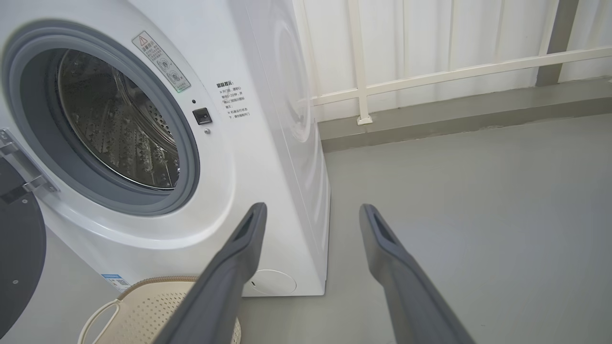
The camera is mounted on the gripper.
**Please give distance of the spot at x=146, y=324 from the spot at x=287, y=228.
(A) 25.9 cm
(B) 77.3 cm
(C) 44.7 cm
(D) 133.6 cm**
C

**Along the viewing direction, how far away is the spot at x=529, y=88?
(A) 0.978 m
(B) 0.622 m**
A

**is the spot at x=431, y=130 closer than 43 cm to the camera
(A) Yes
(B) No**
B

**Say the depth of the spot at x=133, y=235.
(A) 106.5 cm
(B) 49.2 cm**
B

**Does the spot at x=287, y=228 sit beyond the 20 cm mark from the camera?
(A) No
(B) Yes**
B

